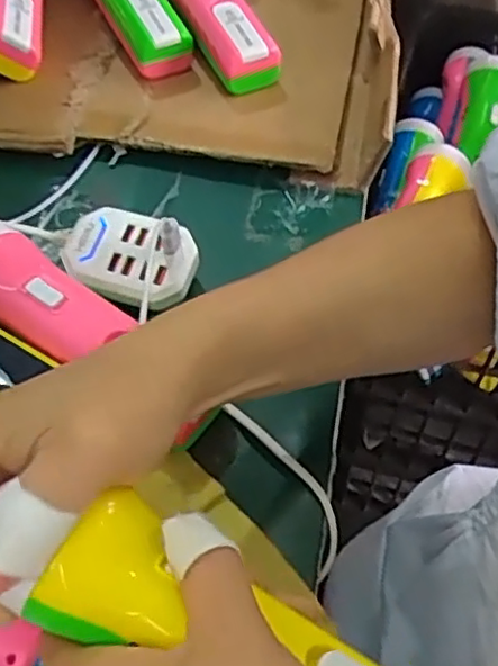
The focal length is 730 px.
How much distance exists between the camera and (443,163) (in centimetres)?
62.7

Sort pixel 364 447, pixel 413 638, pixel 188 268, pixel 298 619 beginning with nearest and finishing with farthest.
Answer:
pixel 298 619
pixel 413 638
pixel 188 268
pixel 364 447

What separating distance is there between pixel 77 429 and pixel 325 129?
1.139ft

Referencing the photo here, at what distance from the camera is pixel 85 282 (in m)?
0.410

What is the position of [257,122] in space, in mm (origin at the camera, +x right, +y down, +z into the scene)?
(6, -144, 511)

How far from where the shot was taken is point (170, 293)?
1.349 ft

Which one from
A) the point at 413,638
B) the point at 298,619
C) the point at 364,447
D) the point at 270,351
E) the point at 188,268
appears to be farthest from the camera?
the point at 364,447

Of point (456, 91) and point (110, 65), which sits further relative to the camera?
point (456, 91)

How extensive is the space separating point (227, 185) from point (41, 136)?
0.418ft

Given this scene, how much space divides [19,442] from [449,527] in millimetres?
228

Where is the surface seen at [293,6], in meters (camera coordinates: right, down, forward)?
(0.036, -0.261, 0.605)

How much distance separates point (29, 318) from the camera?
0.380 m

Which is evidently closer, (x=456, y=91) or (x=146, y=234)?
(x=146, y=234)

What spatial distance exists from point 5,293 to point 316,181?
0.216m

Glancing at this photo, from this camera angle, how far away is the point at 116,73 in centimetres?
55.0

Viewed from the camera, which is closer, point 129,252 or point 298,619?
point 298,619

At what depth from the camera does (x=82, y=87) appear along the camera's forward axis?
531mm

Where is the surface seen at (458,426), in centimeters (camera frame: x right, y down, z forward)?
(19.4, 8.7, 67.2)

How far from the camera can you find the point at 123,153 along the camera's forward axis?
0.505 meters

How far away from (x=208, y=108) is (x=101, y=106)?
0.074 metres

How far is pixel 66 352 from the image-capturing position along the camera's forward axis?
1.228ft

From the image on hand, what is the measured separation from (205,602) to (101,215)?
277 millimetres

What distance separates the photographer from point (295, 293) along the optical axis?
297 mm
